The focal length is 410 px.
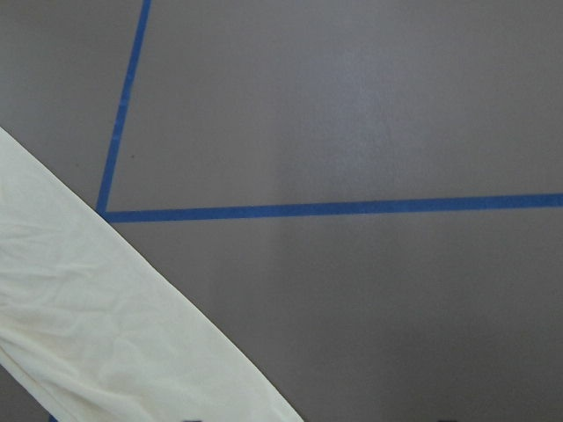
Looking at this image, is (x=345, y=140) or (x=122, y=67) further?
(x=122, y=67)

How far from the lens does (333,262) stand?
0.958 feet

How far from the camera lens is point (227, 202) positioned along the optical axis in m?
0.325

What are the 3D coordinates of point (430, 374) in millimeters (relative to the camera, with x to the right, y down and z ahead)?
(93, 104, 256)

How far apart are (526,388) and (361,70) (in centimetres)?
26.0

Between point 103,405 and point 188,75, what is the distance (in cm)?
28.3

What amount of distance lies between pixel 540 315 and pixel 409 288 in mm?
80

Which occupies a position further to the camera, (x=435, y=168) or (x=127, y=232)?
(x=127, y=232)

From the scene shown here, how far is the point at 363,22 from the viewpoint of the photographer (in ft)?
1.196

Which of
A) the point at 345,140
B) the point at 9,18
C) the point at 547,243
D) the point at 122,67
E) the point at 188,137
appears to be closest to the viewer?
the point at 547,243

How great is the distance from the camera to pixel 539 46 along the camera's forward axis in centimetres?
32.3

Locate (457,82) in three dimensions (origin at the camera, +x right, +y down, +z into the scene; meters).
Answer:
(0.140, -0.102, 0.325)

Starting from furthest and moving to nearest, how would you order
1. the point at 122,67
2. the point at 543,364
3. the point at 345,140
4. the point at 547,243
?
the point at 122,67, the point at 345,140, the point at 547,243, the point at 543,364

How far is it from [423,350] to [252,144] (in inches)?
7.93

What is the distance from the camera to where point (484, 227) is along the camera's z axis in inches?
11.08

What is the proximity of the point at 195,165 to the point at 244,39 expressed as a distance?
0.445 ft

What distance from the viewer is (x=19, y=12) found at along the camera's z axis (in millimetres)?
463

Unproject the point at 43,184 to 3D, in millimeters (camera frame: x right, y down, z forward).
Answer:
(-215, -23, 365)

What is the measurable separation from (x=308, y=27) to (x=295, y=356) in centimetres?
28.5

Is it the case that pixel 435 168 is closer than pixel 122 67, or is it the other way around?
pixel 435 168

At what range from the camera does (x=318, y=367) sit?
10.60 inches

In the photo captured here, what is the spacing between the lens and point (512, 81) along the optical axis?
1.039 feet

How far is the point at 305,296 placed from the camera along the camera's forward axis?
287mm
